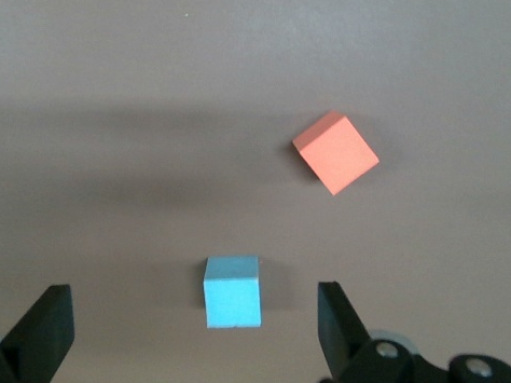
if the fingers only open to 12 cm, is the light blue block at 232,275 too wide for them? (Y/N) N
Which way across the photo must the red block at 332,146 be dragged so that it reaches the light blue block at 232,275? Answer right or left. left
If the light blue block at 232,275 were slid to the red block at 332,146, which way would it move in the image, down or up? up
